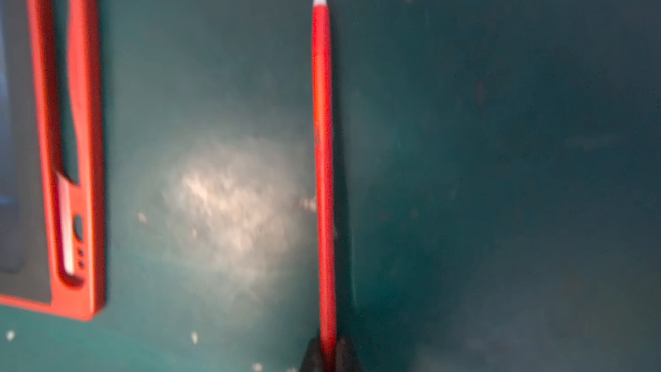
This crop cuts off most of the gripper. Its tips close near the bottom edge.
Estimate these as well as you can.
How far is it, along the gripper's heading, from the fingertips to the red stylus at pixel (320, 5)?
Approx. 2.3cm

